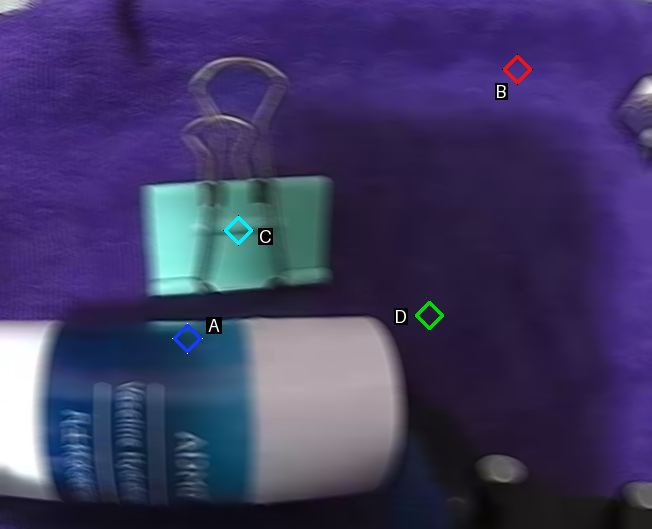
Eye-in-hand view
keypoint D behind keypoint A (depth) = 1.8 inches
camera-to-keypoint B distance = 7.0 inches
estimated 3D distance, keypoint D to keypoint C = 2.1 inches
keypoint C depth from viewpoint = 4.8 inches
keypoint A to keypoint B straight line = 5.9 inches
